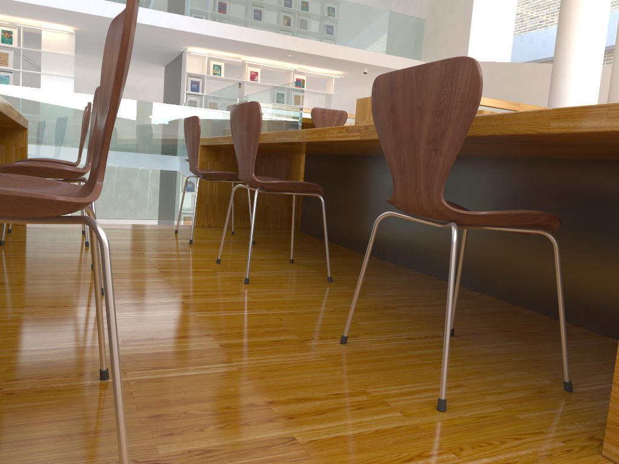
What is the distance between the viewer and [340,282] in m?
2.21

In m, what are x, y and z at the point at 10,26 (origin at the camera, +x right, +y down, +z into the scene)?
(-4.49, -3.09, 8.05)

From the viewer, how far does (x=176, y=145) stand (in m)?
3.62

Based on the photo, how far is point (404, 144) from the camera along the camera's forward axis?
3.99 feet

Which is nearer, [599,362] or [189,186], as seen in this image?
[599,362]

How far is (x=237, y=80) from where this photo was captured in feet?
31.4

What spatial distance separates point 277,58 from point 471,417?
9.05m

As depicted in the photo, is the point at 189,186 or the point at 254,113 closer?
the point at 254,113

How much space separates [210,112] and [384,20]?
6.71 metres

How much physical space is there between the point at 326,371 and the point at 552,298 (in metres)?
1.07

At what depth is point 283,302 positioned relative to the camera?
5.95ft

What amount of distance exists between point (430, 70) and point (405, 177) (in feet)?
0.81

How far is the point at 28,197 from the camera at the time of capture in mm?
636

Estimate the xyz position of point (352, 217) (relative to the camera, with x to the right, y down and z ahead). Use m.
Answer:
(0.26, -0.08, 3.19)

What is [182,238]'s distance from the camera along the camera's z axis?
308 cm

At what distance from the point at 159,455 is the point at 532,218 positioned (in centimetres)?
85

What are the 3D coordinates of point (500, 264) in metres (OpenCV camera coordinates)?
(0.76, 0.13, 2.12)

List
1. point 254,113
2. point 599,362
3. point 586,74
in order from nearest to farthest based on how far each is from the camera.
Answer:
point 599,362 < point 254,113 < point 586,74

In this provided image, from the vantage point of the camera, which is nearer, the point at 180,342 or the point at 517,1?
the point at 180,342

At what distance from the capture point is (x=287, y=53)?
8924 millimetres

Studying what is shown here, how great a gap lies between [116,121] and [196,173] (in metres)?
0.79

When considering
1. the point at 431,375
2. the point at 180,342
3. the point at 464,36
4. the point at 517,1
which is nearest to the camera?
the point at 431,375

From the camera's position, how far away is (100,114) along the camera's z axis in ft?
3.01
